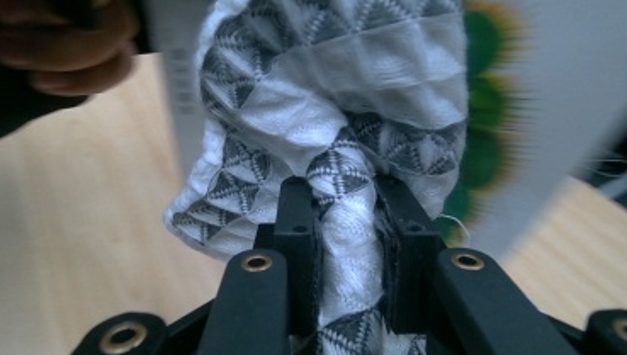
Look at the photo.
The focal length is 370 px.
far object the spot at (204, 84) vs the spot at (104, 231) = spot at (104, 231)
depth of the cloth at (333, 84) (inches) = 3.3
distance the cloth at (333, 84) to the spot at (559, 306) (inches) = 12.3
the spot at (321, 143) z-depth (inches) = 3.4
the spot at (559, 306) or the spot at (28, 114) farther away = spot at (559, 306)
